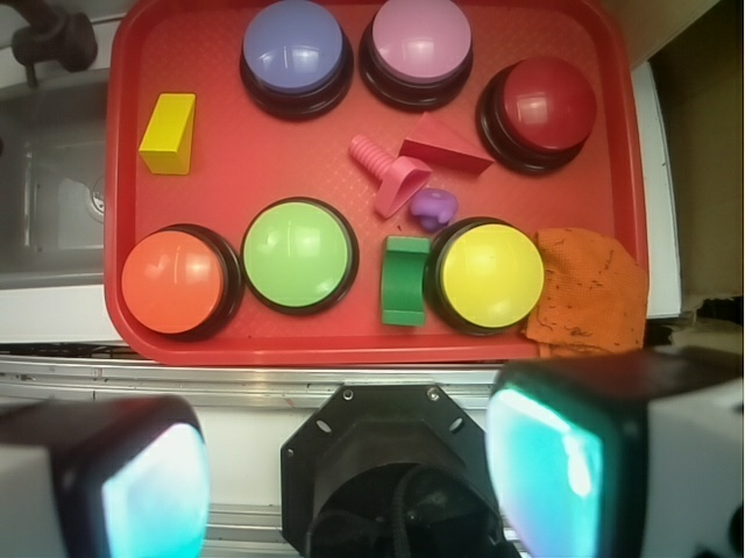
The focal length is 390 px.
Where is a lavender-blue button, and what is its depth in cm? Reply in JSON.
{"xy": [297, 49], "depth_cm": 26.1}
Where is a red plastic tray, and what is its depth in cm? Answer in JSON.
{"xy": [220, 151], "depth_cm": 29.1}
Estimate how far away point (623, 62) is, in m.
0.289
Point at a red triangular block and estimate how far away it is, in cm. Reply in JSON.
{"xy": [447, 149], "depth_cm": 26.3}
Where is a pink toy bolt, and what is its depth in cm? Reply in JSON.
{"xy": [385, 174], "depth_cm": 26.1}
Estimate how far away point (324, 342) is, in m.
0.283
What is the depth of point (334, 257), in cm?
26.0
